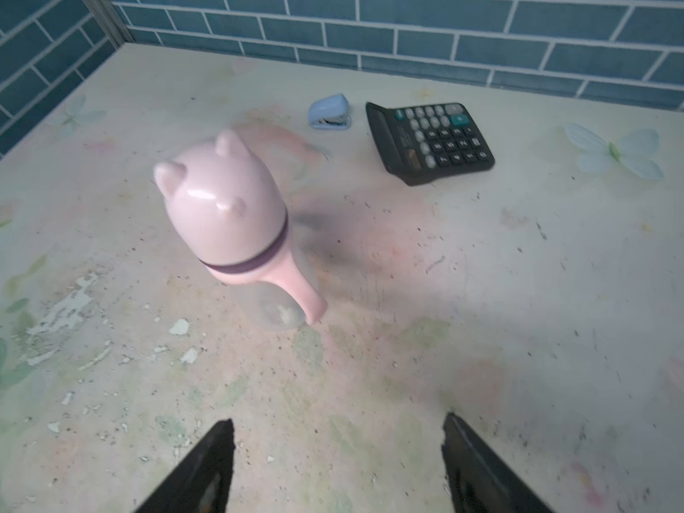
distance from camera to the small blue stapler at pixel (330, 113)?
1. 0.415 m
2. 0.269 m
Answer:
1
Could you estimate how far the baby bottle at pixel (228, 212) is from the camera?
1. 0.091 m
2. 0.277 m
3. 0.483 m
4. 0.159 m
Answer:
4
